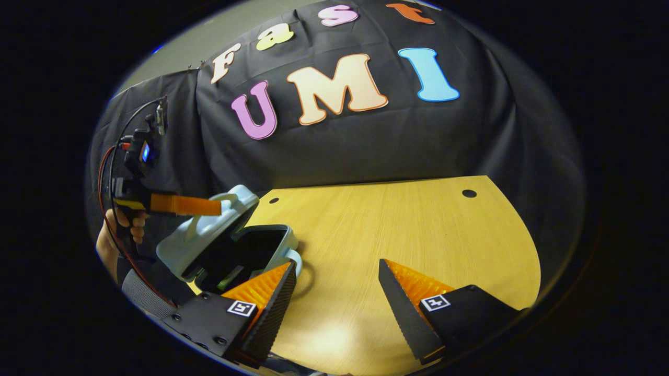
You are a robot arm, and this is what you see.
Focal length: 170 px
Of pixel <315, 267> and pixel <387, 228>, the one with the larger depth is pixel <387, 228>.
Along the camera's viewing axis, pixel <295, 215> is 64.6 cm out.
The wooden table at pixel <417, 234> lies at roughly 40.8 cm from the camera.
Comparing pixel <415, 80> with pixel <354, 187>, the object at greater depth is pixel <354, 187>.
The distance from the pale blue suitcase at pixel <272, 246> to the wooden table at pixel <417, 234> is 44.3 cm.
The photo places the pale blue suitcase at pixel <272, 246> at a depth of 49.0 cm.
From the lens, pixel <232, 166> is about 88.1 cm away.
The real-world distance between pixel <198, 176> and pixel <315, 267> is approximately 96.1 cm.
